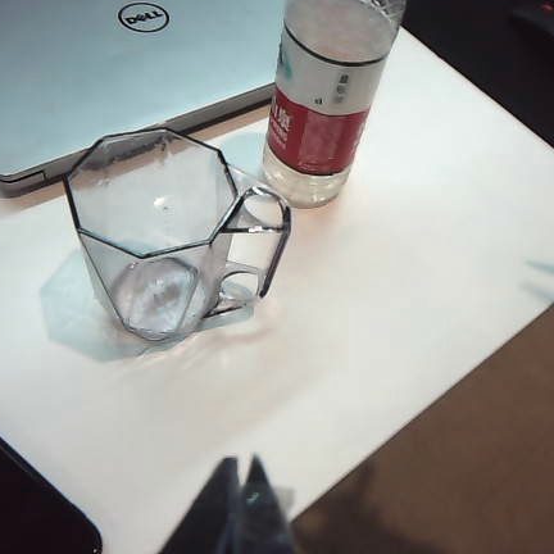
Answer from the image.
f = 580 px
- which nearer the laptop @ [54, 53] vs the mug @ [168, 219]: The mug.
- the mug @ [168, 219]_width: 9.7 centimetres.
